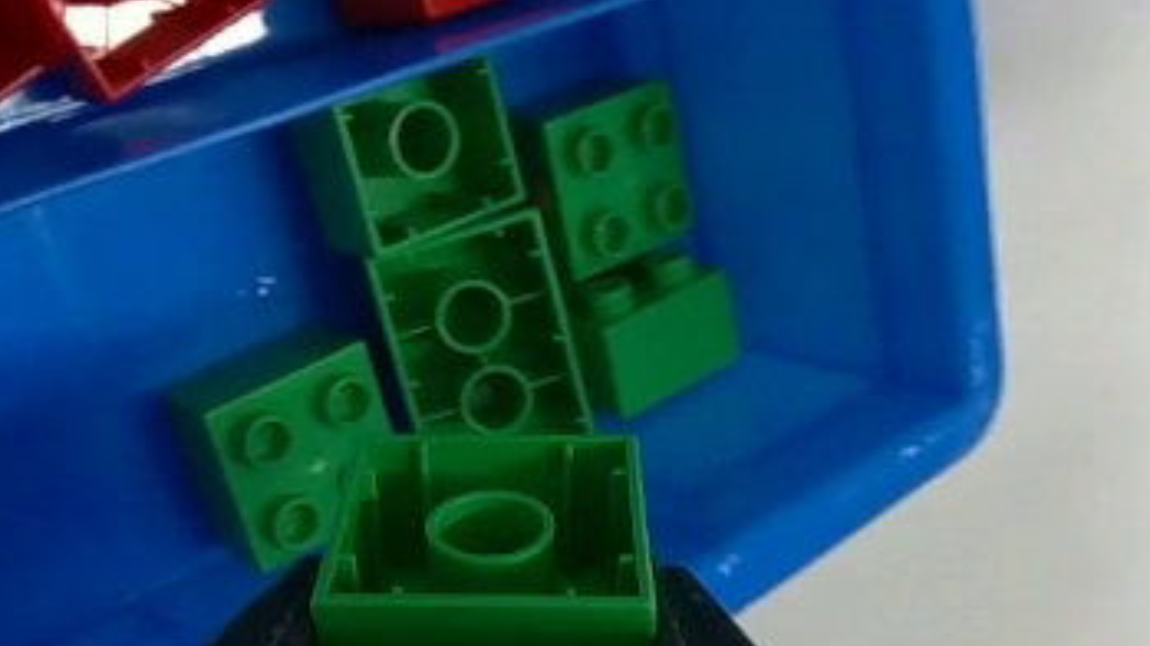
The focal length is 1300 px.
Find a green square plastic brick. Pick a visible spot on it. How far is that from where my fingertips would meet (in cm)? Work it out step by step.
Where the fingertips would meet: pixel (494, 584), depth ~ 14.9 cm
Green square plastic brick: pixel (486, 601), depth ~ 12.1 cm
Forward = object depth - fingertip depth = 12.1 - 14.9 = -2.8 cm
Right of the fingertips ~ 0.0 cm
Down from the fingertips ~ -0.2 cm
Distance = sqrt(forward**2 + right**2 + down**2) = sqrt((-2.8)**2 + 0.0**2 + (-0.2)**2) = 2.8 cm
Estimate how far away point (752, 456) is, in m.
0.229
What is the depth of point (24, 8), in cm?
16.6
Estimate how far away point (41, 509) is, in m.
0.216
